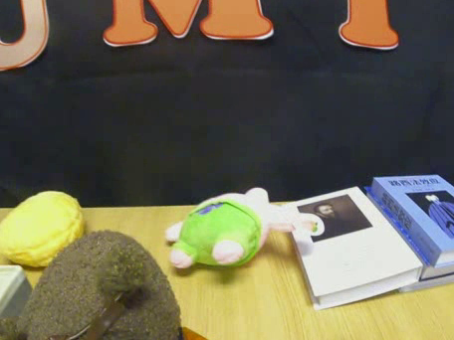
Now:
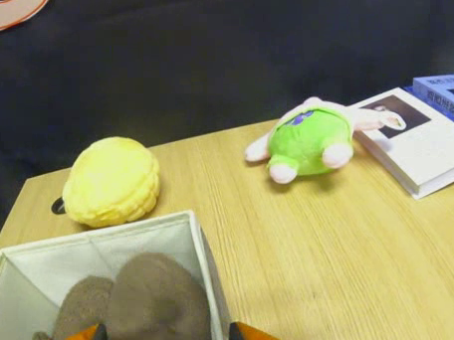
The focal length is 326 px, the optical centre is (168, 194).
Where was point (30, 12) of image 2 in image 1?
[26, 60]
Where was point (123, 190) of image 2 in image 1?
[38, 238]
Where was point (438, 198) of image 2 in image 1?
[344, 312]
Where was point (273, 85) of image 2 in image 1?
[234, 169]
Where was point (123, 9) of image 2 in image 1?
[102, 72]
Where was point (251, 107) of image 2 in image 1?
[207, 185]
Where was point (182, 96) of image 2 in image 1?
[142, 164]
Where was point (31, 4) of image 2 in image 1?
[27, 52]
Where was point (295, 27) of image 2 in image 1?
[265, 109]
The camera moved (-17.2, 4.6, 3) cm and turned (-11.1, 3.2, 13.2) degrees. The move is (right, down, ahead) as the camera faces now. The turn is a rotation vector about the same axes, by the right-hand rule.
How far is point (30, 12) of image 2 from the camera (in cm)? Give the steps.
Same point in image 1: (26, 60)
Lens distortion: too large to triangulate
Estimated depth: about 56.0 cm
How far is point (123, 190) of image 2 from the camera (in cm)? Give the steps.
Same point in image 1: (38, 238)
Lens distortion: too large to triangulate
Estimated depth: about 47.1 cm
